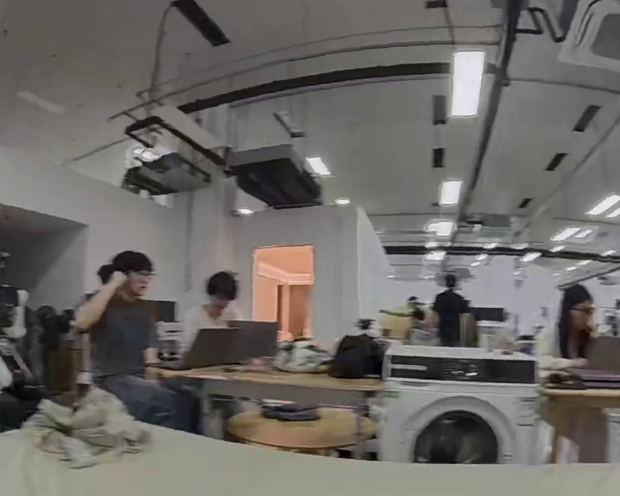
- farther one between the spot at pixel (44, 263) and the spot at pixel (357, 388): the spot at pixel (44, 263)
- the spot at pixel (335, 140) depth from viewpoint: 812 centimeters
- the spot at pixel (394, 460) depth value: 121 centimeters
- relative depth the spot at pixel (397, 215) wrt the spot at pixel (232, 251): 196 centimeters
- the spot at pixel (89, 209) z-depth: 479 centimeters
- dist the spot at pixel (44, 263) to the spot at pixel (357, 388): 545 centimeters
